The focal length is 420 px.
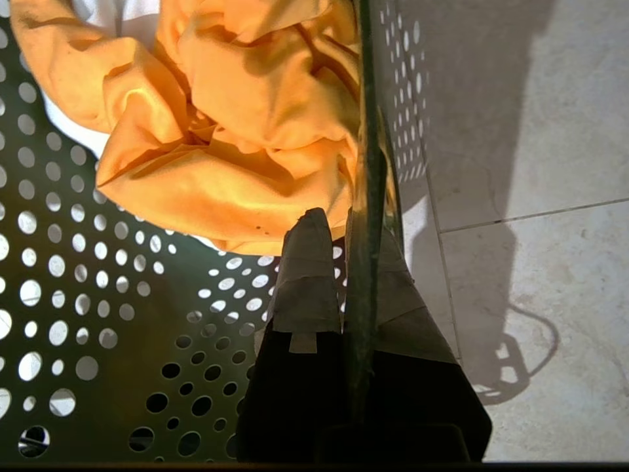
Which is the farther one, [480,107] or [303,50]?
[480,107]

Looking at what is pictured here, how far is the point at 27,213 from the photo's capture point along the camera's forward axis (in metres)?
0.290

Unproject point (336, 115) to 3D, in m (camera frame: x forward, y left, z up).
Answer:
(0.249, -0.012, 0.071)

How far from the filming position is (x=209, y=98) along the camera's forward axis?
0.806 feet

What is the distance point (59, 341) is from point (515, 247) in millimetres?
443

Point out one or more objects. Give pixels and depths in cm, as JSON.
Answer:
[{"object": "yellow garment", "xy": [221, 130], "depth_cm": 26.1}]

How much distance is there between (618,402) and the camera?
1.880ft

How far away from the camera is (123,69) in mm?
256

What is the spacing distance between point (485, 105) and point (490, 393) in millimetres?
409

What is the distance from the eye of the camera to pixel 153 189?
0.253m

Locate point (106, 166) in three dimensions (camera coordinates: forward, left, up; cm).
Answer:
(26.0, 13.1, 4.4)

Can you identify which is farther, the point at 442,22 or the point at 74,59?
the point at 442,22

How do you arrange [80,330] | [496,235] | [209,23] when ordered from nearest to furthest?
[209,23]
[80,330]
[496,235]

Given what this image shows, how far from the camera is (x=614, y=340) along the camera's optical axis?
0.516 m

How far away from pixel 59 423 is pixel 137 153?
19.4 cm

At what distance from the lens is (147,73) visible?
0.251m

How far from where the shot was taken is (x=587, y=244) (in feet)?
1.476

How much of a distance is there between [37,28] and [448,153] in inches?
13.54
